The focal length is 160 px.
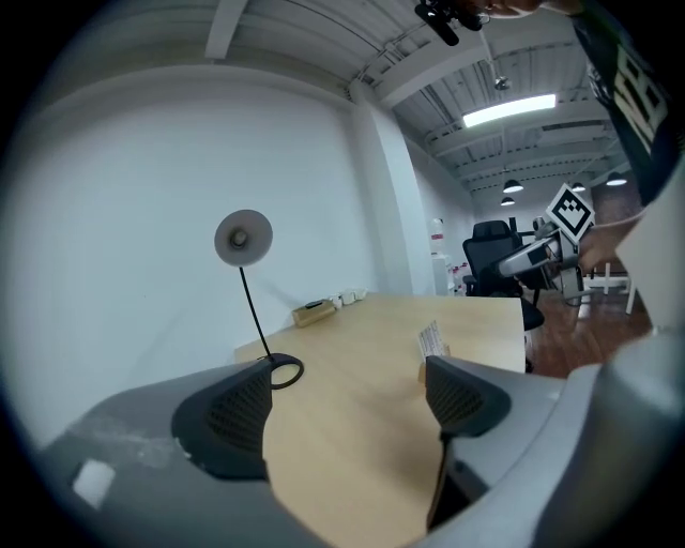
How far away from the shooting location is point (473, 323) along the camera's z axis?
18.98 inches

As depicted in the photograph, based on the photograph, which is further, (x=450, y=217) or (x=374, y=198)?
(x=450, y=217)

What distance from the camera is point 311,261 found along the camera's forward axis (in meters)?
1.005

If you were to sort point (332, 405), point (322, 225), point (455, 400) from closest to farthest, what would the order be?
point (455, 400) → point (332, 405) → point (322, 225)

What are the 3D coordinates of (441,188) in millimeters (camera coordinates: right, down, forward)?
(1823, -1688, 2634)

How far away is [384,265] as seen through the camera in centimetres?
146.0

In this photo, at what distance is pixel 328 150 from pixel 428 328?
138.1 centimetres

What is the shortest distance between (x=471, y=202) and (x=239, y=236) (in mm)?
6206

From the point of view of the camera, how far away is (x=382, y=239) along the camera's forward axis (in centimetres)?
140.8

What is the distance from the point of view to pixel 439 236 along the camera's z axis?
5.777 feet

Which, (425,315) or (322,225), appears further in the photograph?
(322,225)

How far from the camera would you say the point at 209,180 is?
24.26 inches

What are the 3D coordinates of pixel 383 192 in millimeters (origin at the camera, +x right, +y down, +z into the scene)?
(316, -720, 1271)

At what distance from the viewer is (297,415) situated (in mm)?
303

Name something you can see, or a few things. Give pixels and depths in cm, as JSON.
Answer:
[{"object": "stand", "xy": [430, 340], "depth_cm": 33.4}]

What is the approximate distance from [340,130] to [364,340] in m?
1.673

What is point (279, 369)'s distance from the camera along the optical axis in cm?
48.9

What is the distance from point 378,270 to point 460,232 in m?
3.231
